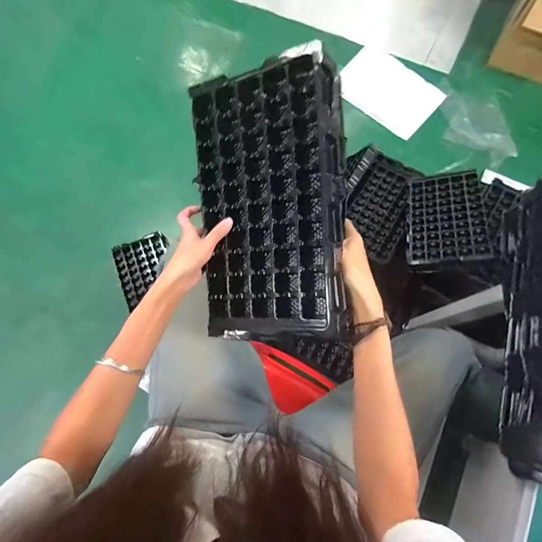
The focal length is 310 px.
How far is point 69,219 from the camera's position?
1539 mm

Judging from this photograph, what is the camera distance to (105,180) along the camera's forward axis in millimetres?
1619

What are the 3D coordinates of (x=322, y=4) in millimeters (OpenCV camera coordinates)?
(264, -1373, 1611)

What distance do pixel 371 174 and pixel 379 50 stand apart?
2.796ft

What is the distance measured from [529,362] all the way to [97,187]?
179.4 centimetres

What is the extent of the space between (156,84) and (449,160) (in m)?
1.50

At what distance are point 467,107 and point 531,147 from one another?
31.4 centimetres

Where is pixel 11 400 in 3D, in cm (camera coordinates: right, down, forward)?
(-115.8, 57.8, 139.5)

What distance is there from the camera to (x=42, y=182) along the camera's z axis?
1.42 meters

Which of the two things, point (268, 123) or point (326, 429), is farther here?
point (326, 429)

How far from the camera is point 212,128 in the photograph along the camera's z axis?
1.502ft

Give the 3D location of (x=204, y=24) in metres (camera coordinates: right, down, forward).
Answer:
(-0.338, -1.259, 1.594)

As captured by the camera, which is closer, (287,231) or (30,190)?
(287,231)

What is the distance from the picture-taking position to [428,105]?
142.5 centimetres

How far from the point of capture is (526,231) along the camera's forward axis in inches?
16.74

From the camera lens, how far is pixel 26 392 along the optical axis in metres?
1.43

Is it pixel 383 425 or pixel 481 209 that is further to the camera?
pixel 481 209

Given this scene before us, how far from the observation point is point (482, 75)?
140.1cm

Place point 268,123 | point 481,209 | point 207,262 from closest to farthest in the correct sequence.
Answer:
point 268,123 < point 207,262 < point 481,209

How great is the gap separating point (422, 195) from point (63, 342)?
1710mm

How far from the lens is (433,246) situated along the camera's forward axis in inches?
35.45

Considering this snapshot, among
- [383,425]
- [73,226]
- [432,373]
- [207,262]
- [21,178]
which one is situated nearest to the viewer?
[383,425]

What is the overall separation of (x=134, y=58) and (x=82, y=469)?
1783 mm
